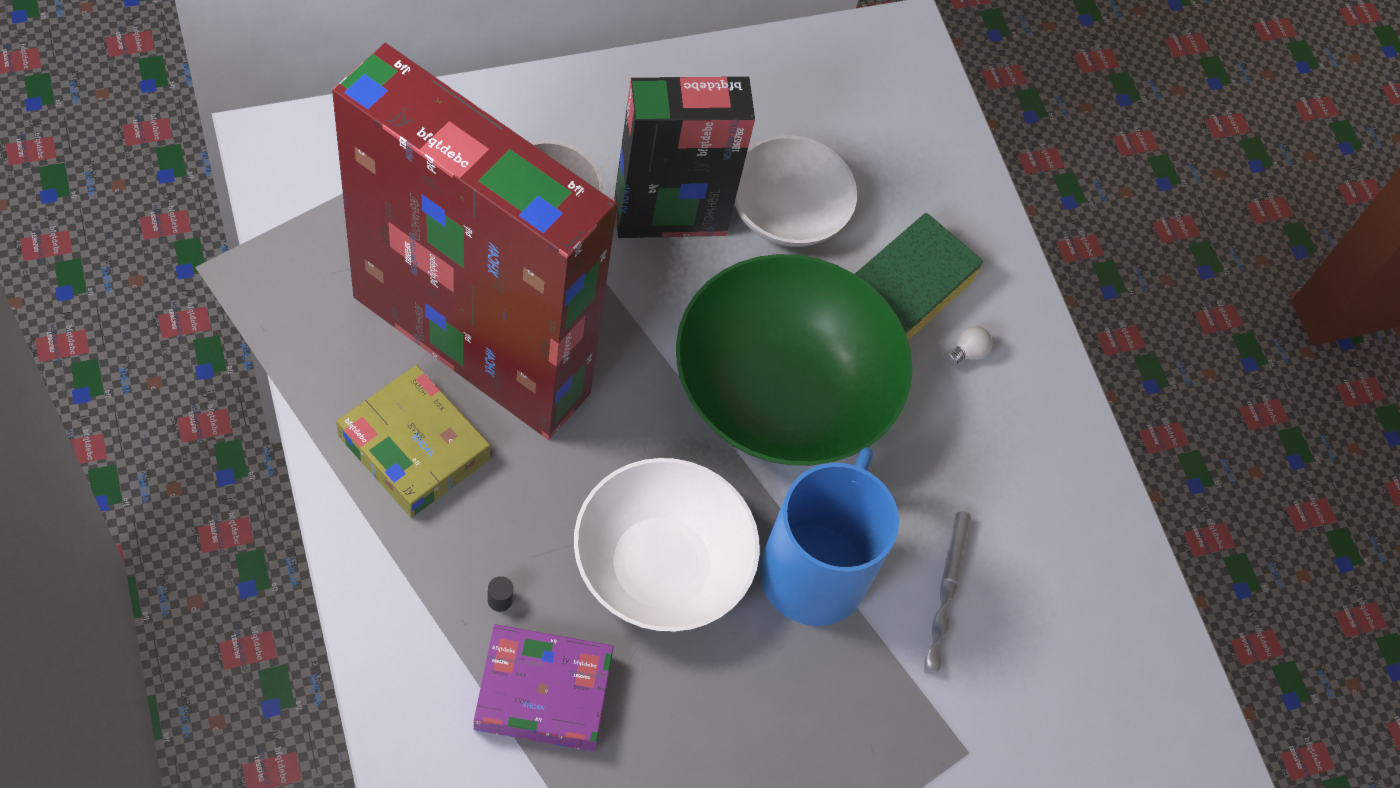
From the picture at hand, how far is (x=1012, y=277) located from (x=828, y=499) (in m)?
0.290

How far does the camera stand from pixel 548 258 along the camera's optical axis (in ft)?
3.709

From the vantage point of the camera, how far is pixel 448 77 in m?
1.487

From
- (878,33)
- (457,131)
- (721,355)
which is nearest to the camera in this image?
(457,131)

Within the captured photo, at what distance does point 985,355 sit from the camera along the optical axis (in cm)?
141.0

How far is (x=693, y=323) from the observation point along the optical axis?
4.464ft

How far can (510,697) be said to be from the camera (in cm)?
122.6

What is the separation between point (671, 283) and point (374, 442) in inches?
10.82

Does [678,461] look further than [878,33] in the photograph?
No

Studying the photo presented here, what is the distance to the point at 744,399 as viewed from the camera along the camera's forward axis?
4.520ft

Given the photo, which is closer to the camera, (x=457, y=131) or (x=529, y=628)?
(x=457, y=131)

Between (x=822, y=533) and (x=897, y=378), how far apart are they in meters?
0.132

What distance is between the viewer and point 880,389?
1370 mm

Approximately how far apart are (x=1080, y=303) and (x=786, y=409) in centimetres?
124.1

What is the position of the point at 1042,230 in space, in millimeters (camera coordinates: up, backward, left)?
(234, -2569, -489)

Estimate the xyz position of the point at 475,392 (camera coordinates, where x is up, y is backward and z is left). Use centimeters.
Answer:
(0.1, -135.7, 16.9)

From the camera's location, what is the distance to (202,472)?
2.248m
